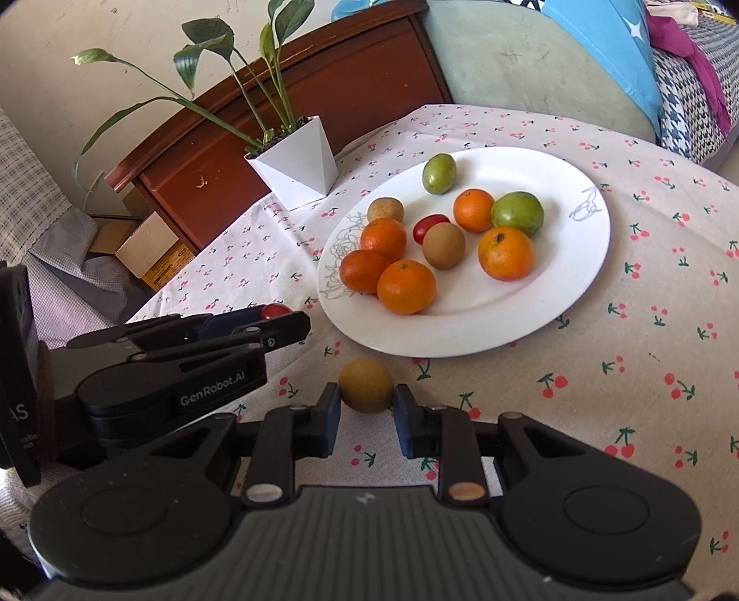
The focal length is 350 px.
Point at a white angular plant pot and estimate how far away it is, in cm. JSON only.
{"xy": [298, 160], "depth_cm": 33.8}
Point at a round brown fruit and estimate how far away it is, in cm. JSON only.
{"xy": [366, 385], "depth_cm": 13.6}
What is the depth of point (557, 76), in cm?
26.9
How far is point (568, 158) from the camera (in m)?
0.225
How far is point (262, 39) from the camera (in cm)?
25.7
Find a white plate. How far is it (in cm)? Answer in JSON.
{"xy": [559, 282], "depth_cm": 15.5}
